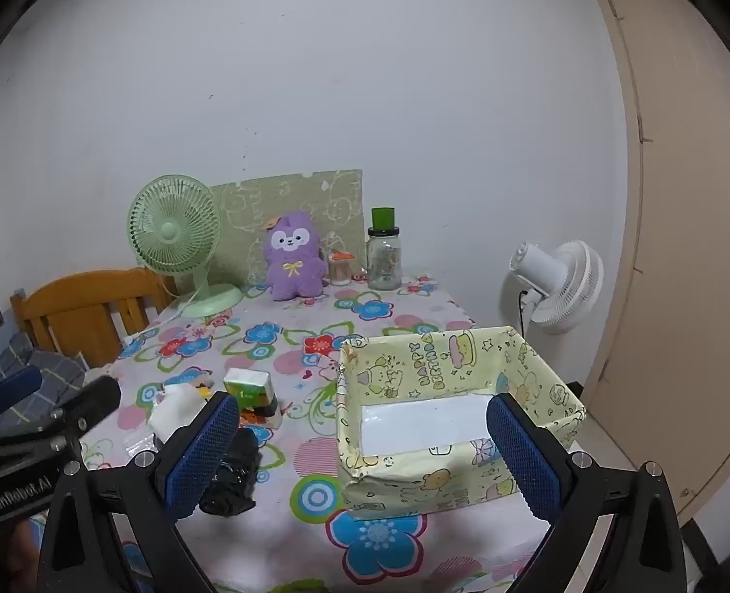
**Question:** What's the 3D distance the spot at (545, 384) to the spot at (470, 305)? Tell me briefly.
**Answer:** They're about 71.0 centimeters apart.

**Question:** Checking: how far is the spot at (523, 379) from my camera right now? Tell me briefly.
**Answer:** The spot at (523, 379) sits about 27.1 centimeters away.

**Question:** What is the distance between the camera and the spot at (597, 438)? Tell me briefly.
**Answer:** I'd estimate 95.6 centimeters.

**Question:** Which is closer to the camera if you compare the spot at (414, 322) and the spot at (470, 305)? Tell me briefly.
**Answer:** The spot at (414, 322) is closer to the camera.

